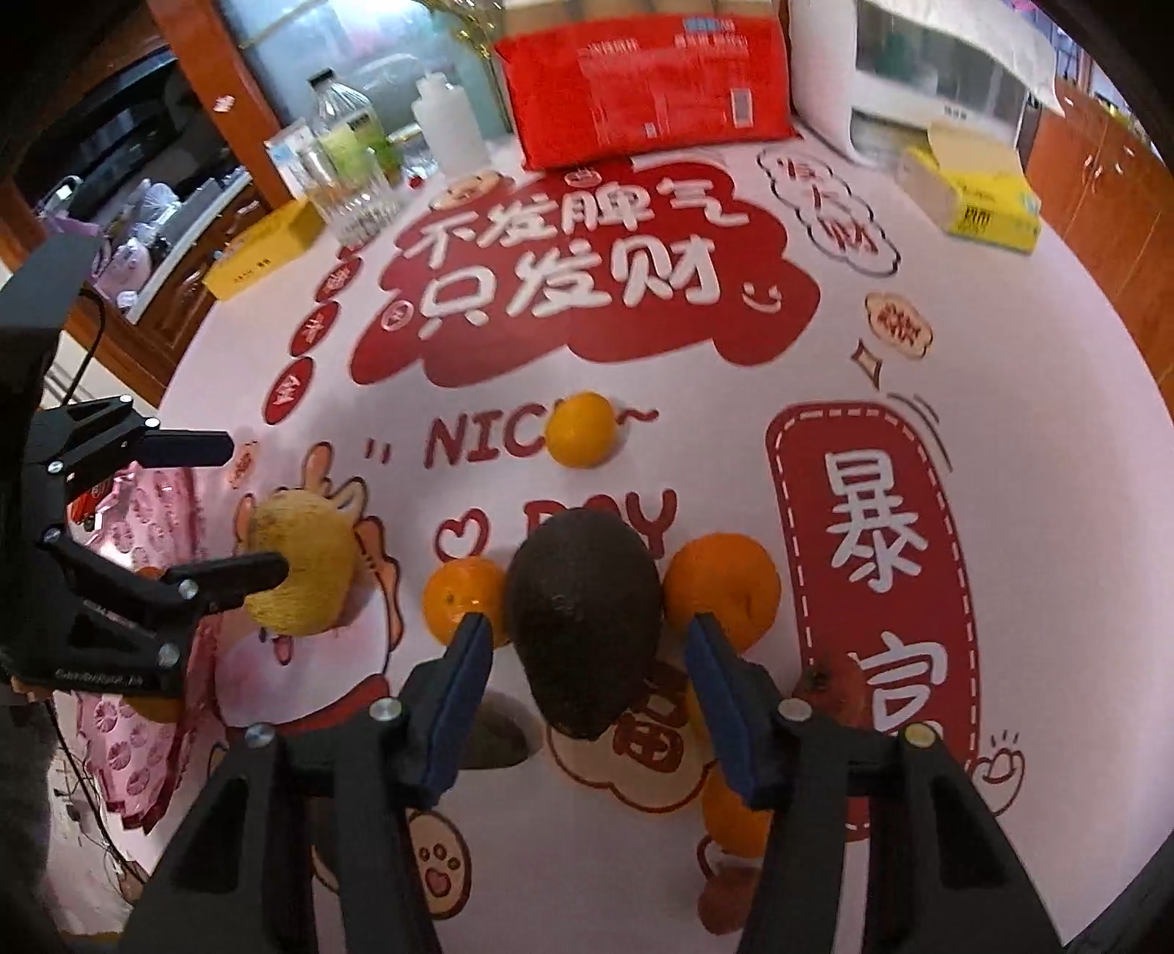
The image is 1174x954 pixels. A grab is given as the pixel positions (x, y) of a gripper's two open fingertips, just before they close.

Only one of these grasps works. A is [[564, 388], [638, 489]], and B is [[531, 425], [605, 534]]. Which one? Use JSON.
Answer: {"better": "A", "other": "slips"}

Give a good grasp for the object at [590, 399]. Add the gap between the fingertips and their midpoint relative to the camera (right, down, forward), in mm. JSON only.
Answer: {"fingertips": [[529, 462], [641, 423]], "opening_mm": 56, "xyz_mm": [-2, -30, 210]}

